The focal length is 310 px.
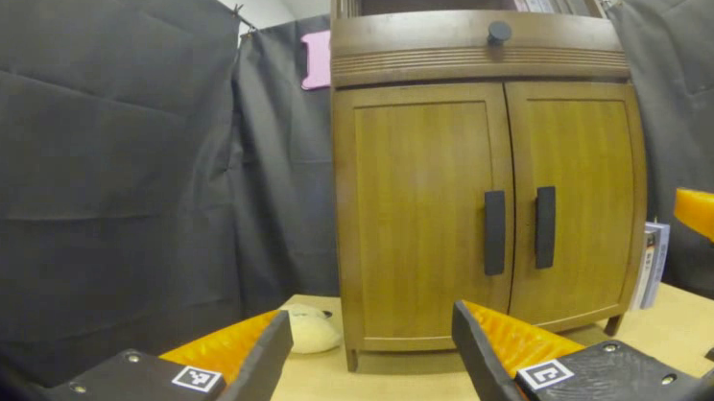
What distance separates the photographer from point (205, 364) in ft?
0.288

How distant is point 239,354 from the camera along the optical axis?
100mm

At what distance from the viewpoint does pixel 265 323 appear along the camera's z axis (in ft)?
0.421

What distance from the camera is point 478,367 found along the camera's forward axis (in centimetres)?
9.2

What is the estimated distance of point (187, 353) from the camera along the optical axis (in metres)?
0.091
